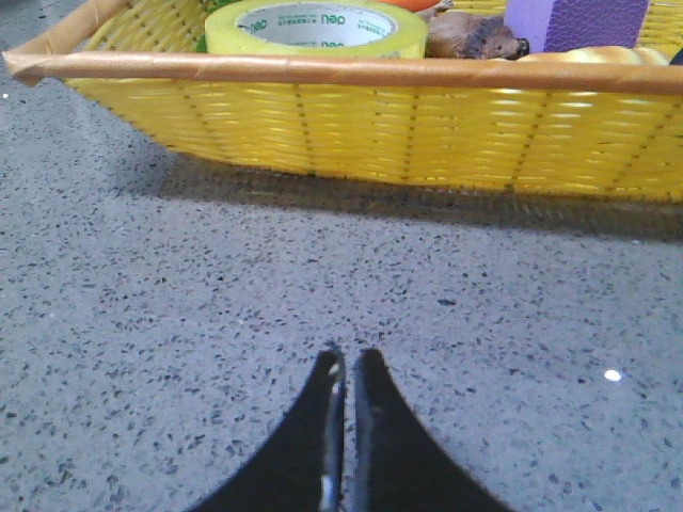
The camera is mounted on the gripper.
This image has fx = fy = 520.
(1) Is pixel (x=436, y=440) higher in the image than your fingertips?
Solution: No.
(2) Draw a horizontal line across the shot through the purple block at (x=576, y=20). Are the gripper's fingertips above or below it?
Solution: Below.
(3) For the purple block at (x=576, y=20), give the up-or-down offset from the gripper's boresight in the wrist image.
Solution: Up by 85 millimetres.
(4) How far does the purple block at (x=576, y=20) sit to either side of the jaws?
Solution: Right by 137 millimetres.
